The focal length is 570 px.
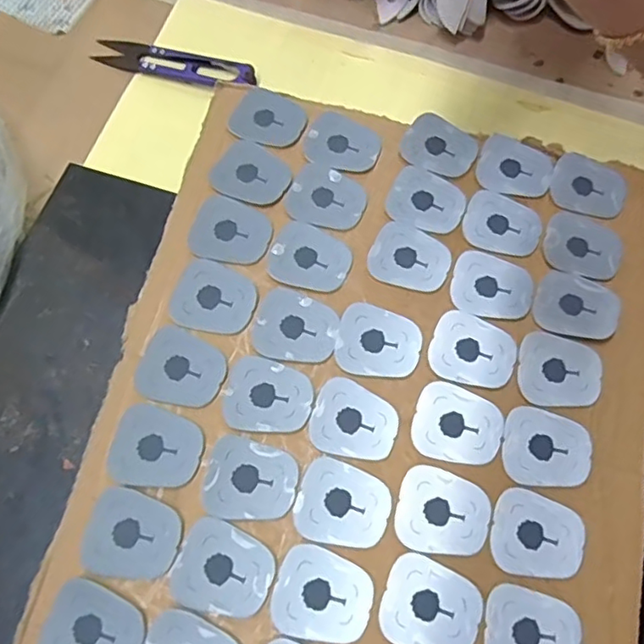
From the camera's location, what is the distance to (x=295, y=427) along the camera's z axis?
0.830ft

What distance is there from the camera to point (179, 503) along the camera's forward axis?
0.794ft

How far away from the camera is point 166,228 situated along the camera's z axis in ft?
0.936

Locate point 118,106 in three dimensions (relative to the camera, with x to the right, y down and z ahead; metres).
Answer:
(-0.123, -0.130, 0.345)

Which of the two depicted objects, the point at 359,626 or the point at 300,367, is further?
the point at 300,367

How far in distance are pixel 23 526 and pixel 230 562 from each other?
92 millimetres

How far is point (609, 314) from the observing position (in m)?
0.275

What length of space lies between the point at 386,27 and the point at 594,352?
243mm

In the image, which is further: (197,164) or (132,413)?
(197,164)

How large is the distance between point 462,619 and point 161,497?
0.132 meters

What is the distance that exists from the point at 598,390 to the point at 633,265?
0.235ft

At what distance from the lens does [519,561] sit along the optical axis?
23.8cm

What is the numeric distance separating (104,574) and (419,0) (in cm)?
37.1

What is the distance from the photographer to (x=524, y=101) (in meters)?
0.356

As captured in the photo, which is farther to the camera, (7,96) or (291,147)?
(7,96)

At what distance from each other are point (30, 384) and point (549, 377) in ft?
0.788

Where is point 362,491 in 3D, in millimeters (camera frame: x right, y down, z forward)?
(17, 72, 244)

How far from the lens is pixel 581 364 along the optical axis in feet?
0.873

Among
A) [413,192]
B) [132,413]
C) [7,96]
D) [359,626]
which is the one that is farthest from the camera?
[7,96]

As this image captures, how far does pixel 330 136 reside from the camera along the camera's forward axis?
305 mm

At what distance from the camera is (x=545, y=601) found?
233mm

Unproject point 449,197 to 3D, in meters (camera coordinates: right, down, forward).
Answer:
(0.066, -0.064, 0.295)

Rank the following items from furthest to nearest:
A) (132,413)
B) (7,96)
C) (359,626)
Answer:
(7,96), (132,413), (359,626)
